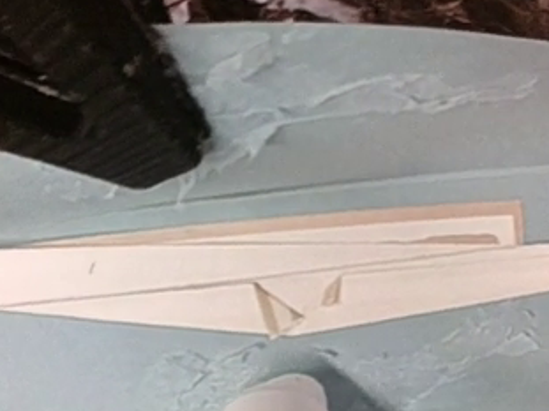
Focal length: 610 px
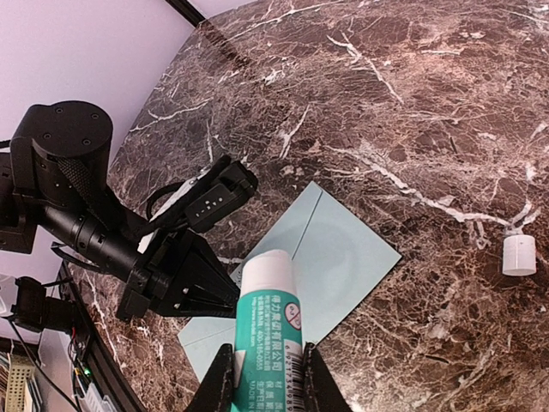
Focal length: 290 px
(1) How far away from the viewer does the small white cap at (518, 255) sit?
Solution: 5.2 inches.
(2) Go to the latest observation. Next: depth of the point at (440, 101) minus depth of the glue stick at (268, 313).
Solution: 5.2 inches.
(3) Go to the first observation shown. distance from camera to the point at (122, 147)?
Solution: 3.1 inches.
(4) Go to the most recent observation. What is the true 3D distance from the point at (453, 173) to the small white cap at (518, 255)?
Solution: 3.4 inches.
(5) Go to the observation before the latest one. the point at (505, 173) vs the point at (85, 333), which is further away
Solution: The point at (85, 333).
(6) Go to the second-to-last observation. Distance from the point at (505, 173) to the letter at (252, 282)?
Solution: 2.1 inches.
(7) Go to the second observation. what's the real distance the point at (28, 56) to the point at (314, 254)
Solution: 27.5 inches.
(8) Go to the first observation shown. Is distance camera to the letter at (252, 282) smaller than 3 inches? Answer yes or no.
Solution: No.
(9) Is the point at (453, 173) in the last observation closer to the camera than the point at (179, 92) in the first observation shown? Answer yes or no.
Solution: No.
